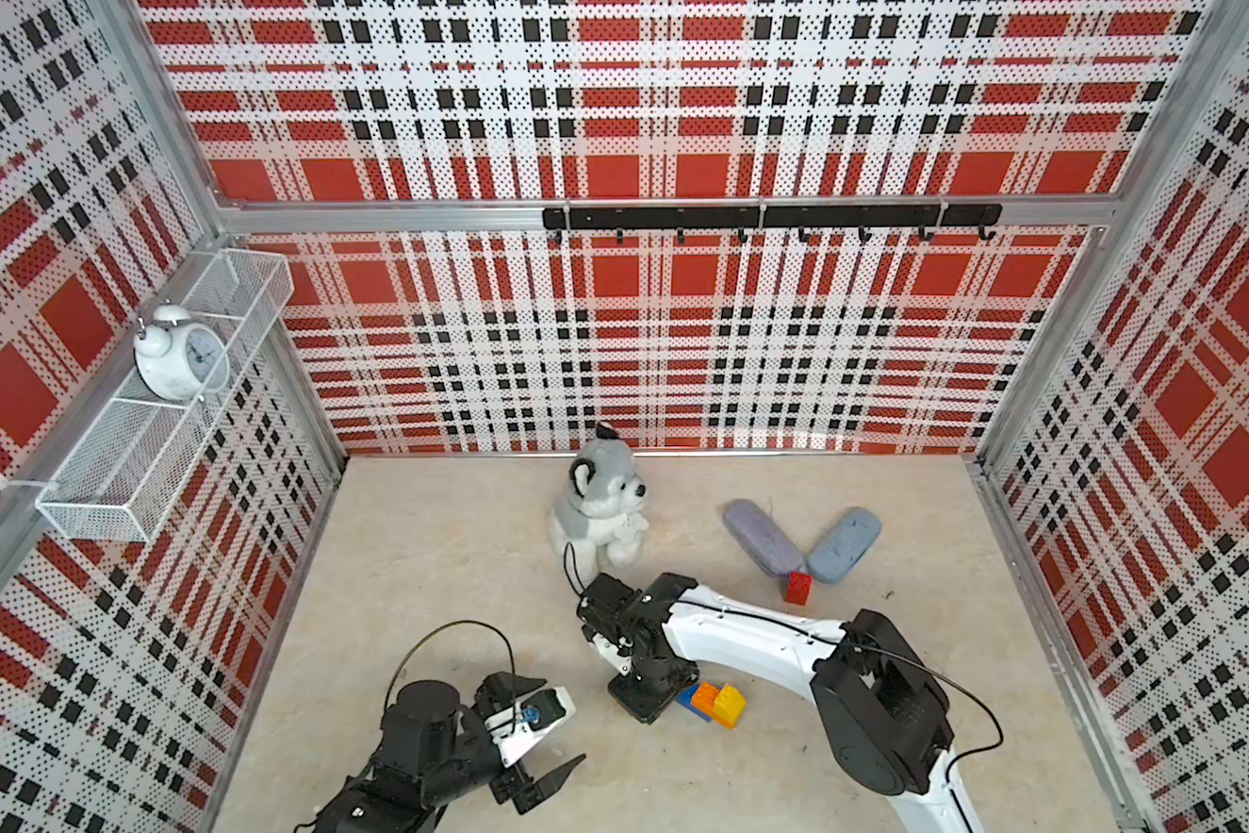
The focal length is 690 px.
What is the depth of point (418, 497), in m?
1.190
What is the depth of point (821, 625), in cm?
59.1
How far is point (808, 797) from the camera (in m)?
0.859
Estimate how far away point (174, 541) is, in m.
0.850
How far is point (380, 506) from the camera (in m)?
1.190
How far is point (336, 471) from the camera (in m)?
1.246
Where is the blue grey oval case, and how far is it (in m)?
(855, 530), 1.090 m
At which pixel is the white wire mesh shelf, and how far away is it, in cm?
(114, 482), 69.4 cm
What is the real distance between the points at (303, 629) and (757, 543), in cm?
70.5
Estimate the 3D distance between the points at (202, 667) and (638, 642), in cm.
60.4
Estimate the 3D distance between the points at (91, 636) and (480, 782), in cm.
43.7
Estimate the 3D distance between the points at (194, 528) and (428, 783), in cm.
50.7
